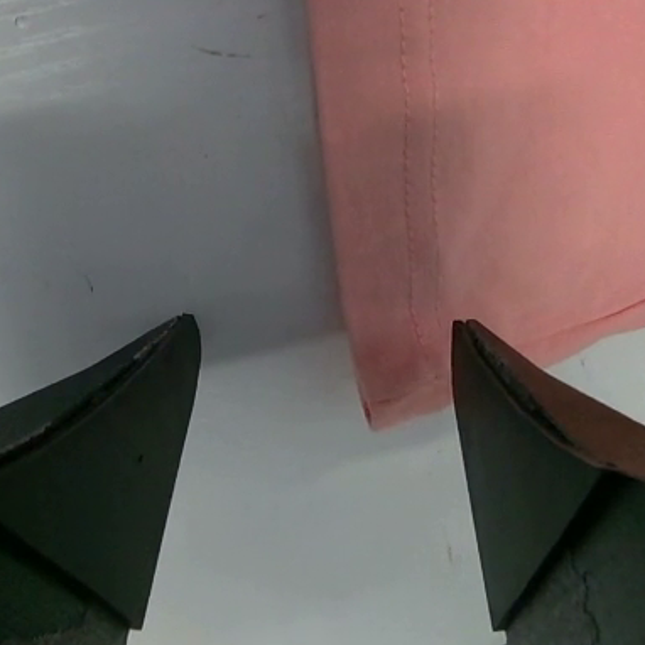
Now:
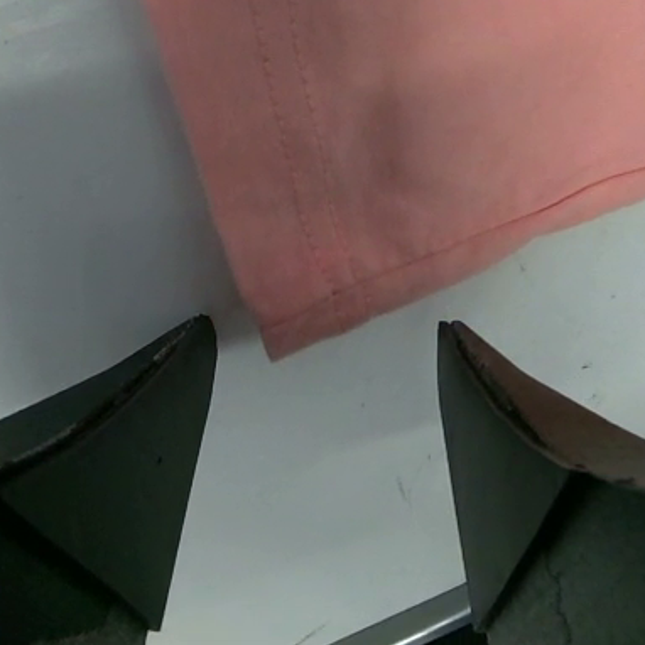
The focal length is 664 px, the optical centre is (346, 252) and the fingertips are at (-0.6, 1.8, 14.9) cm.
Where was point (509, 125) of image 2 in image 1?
[590, 244]
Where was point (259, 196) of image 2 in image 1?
[380, 289]
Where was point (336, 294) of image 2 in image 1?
[437, 379]
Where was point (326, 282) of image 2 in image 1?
[429, 368]
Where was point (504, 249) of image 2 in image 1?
[575, 346]
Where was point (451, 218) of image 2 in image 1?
[536, 318]
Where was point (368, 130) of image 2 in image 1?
[478, 242]
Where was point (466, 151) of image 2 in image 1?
[554, 263]
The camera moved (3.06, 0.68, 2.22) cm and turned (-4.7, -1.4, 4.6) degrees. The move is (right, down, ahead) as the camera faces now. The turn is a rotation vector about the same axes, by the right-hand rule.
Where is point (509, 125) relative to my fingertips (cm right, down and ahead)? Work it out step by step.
Match in image 1: (590, 244)
Lens distortion: small
With the camera's turn undone = (590, 244) rotated by (4.7, 1.4, -4.6) degrees = (606, 169)
Parallax in x = 606 - 509 = 97 px
Pixels from centre = 606 - 346 = 260 px
Depth = (focal length * move right - pixels from centre * move ahead) / parallax = (664 * 3.06 - 260 * 2.22) / 97 = (2031.84 - 577.2) / 97 = 1454.64 / 97 = 15.0 cm
Right of the camera = (x - centre x) * depth / focal length = (509 - 346) * 15.0 / 664 = 3.7 cm
Down from the camera = (y - centre y) * depth / focal length = (125 - 252) * 15.0 / 664 = -2.9 cm
Offset = (right, down, depth) - fingertips = (3.7, -2.9, 15.0) - (-0.6, 1.8, 14.9) = (4.3, -4.7, 0.1) cm
Between the fingers? no
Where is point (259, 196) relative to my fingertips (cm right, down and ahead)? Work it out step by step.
Match in image 1: (380, 289)
Lens distortion: small
With the camera's turn undone = (380, 289) rotated by (4.7, 1.4, -4.6) degrees = (397, 231)
Parallax in x = 397 - 259 = 138 px
Pixels from centre = 397 - 346 = 51 px
Depth = (focal length * move right - pixels from centre * move ahead) / parallax = (664 * 3.06 - 51 * 2.22) / 138 = (2031.84 - 113.22) / 138 = 1918.62 / 138 = 13.9 cm
Right of the camera = (x - centre x) * depth / focal length = (259 - 346) * 13.9 / 664 = -1.8 cm
Down from the camera = (y - centre y) * depth / focal length = (196 - 252) * 13.9 / 664 = -1.2 cm
Offset = (right, down, depth) - fingertips = (-1.8, -1.2, 13.9) - (-0.6, 1.8, 14.9) = (-1.2, -3.0, -1.0) cm
Between the fingers? no
